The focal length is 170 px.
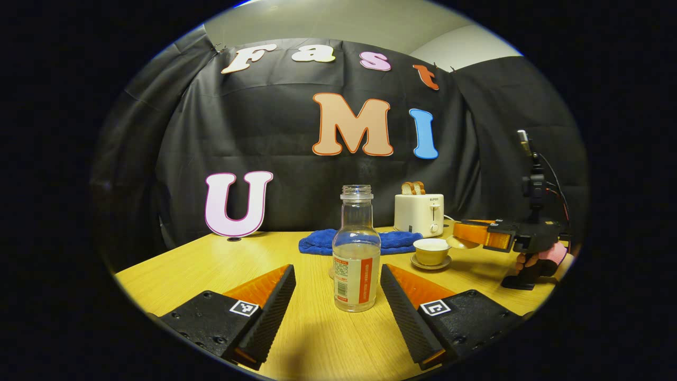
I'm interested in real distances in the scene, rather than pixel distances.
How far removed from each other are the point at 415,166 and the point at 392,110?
32.0 centimetres

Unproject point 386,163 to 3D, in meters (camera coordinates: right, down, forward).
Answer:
(0.208, -0.149, 0.686)

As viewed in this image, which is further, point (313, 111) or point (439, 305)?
point (313, 111)

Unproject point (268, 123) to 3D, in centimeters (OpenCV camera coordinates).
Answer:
(-28.1, -32.7, 58.8)

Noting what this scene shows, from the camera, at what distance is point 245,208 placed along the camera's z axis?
0.593m

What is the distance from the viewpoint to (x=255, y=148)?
0.596 metres

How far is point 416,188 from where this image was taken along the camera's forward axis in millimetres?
560

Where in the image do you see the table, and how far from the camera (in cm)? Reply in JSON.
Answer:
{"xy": [222, 259], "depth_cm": 31.8}

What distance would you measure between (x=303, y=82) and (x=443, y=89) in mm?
837

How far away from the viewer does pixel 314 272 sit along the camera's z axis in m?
0.306

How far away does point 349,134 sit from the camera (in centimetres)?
64.4

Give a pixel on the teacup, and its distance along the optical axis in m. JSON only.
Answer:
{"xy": [431, 251], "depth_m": 0.263}

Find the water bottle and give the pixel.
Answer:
[356,248]

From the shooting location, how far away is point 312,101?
59.9 centimetres

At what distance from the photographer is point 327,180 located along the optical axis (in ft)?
2.132

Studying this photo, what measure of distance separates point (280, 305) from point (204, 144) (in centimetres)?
78.5

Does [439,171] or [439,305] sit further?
[439,171]

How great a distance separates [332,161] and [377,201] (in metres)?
0.266

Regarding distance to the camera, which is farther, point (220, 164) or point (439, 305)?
point (220, 164)

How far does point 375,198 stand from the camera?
69.1cm
